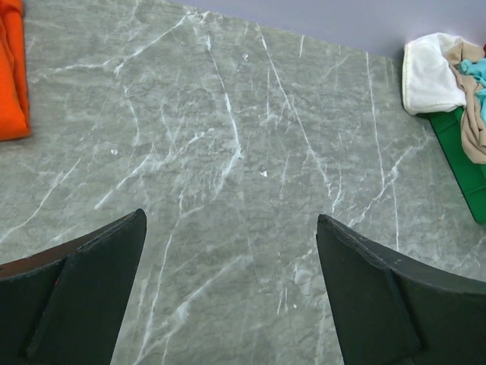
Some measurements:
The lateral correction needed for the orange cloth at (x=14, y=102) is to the left.
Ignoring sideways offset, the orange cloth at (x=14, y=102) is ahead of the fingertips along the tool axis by 6.0 in.
